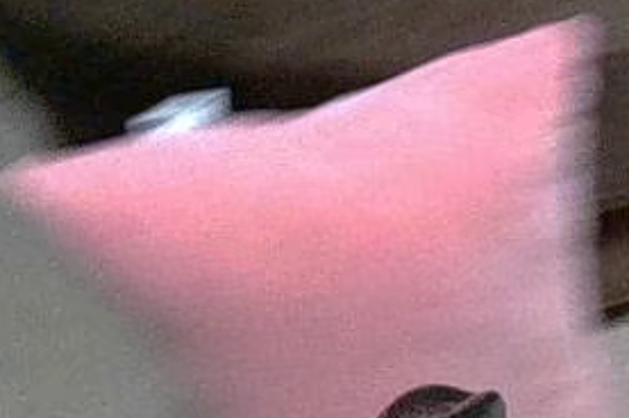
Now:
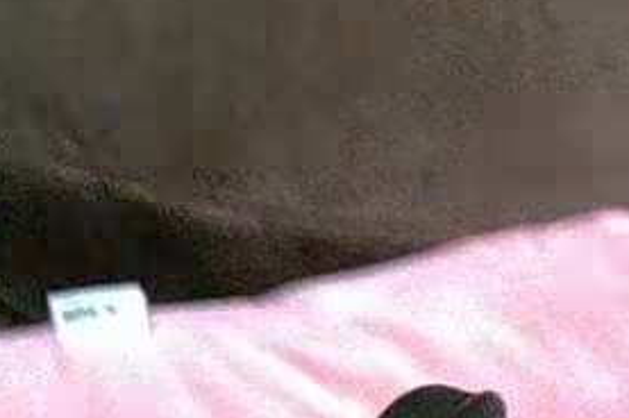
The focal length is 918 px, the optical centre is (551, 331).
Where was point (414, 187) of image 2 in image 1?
[400, 24]
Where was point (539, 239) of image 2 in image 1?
[489, 49]
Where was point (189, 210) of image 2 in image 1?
[243, 54]
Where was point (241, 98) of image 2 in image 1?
out of view
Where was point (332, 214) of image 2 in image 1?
[343, 48]
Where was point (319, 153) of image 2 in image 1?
[331, 4]
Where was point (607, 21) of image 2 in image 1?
out of view
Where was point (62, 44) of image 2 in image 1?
out of view
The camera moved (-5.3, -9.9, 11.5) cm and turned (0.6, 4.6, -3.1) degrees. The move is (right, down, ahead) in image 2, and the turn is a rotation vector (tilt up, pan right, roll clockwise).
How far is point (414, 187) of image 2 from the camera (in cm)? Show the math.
Same point in image 1: (400, 24)
Lens distortion: small
Without the rotation = (400, 24) rotated by (-0.6, -4.6, 3.1) degrees = (341, 20)
Disparity in y = 20 - 187 = -167 px
Pixels from centre = 20 - 331 = -311 px
Depth = (focal length * move down - pixels from centre * move ahead) / disparity = (918 * (-9.9) - (-311) * 11.5) / (-167) = (-9088.2 - (-3576.5)) / (-167) = -5511.7 / (-167) = 33.0 cm
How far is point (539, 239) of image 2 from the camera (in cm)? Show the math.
Same point in image 1: (489, 49)
Lens distortion: small
Without the rotation = (489, 49) rotated by (-0.6, -4.6, 3.1) degrees = (430, 52)
Disparity in y = 52 - 239 = -187 px
Pixels from centre = 52 - 331 = -279 px
Depth = (focal length * move down - pixels from centre * move ahead) / disparity = (918 * (-9.9) - (-279) * 11.5) / (-187) = (-9088.2 - (-3208.5)) / (-187) = -5879.7 / (-187) = 31.4 cm
